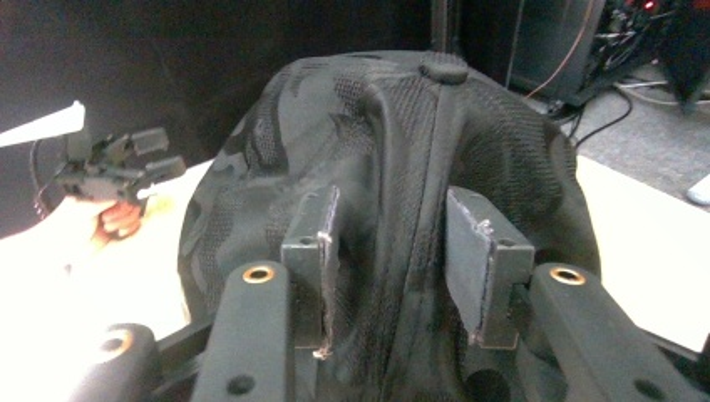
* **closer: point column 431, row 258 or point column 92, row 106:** point column 431, row 258
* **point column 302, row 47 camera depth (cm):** 139.0
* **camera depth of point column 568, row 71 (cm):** 152.3
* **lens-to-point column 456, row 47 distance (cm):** 153.2
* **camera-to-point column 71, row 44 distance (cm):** 101.2
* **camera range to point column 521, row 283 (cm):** 7.4
